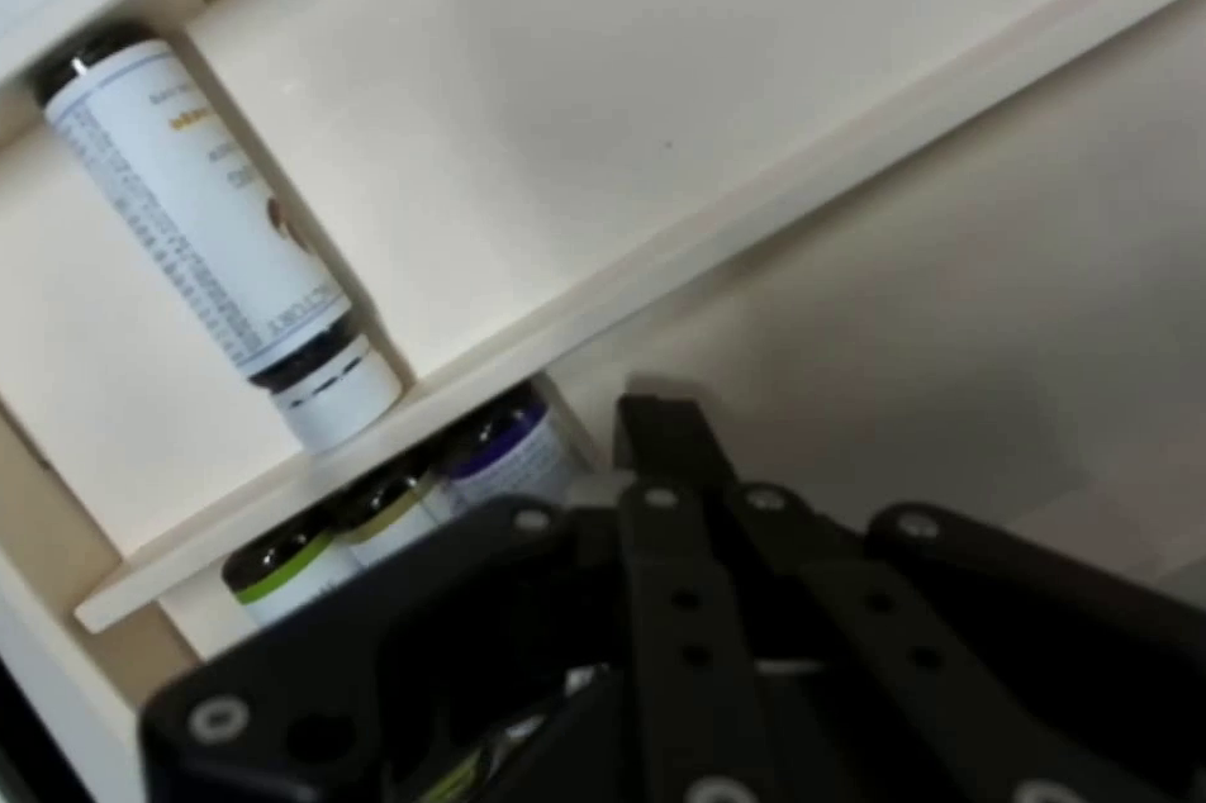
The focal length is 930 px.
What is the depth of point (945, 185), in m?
0.178
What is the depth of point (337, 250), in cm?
18.3
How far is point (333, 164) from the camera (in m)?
0.179
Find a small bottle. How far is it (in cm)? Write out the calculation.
Position in the image: (132, 115)
Endpoints: (77, 40), (358, 429)
Apparent size = sqrt((358 - 77)^2 + (429 - 40)^2) = 480 px
Physical size ≈ 8.1 cm
Depth = focal length * physical size / apparent size = 930 * 8.1 / 480 = 15.7 cm
